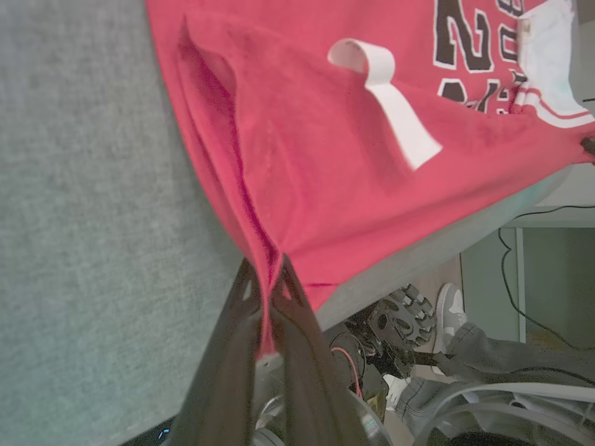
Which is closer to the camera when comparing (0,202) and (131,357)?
(0,202)

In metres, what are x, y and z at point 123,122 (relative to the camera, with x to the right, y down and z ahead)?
(-0.052, -0.030, 0.086)

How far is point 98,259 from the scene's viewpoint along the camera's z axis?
0.09 m

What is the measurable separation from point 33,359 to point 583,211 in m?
1.29

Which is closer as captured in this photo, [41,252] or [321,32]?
[41,252]

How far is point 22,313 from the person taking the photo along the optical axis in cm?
7.3

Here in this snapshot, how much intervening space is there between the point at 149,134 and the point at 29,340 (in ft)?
0.23

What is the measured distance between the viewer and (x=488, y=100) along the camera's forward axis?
23.9cm

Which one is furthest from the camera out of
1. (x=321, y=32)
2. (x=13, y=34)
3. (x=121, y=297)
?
(x=321, y=32)

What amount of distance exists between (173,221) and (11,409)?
72 millimetres

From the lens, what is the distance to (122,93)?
0.281 feet

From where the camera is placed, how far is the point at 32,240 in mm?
74

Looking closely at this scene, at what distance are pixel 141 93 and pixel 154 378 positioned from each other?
0.318 ft

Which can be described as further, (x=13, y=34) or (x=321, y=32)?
(x=321, y=32)

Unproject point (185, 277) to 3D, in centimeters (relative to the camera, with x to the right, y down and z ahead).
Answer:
(-4.0, 1.9, 10.4)

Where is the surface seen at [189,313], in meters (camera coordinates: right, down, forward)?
(-0.040, 0.033, 0.107)

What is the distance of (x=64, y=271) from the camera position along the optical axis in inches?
3.12

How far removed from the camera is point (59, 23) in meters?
0.07

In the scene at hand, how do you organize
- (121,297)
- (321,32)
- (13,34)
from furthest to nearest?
1. (321,32)
2. (121,297)
3. (13,34)

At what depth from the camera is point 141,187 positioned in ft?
0.30

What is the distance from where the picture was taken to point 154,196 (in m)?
0.09
